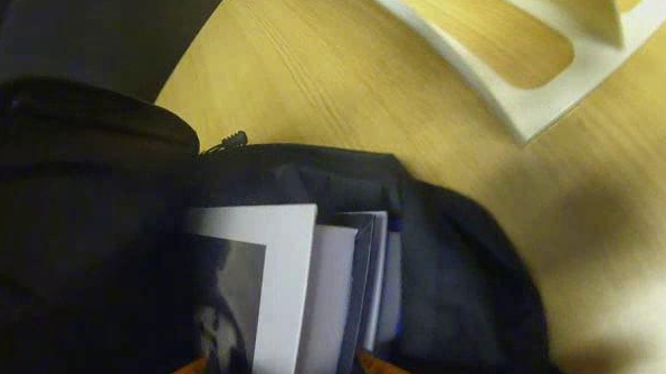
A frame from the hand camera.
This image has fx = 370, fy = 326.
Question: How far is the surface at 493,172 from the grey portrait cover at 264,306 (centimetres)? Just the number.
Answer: 12.6

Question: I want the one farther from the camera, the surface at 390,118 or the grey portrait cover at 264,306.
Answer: surface at 390,118

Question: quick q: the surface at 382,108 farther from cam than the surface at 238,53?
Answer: No.

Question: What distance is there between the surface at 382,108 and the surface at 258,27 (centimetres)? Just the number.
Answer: 23.6

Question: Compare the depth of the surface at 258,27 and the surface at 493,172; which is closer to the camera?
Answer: surface at 493,172

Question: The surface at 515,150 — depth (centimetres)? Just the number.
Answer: 15.6

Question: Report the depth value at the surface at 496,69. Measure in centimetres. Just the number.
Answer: 16.8

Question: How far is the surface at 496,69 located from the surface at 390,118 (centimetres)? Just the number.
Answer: 7.5

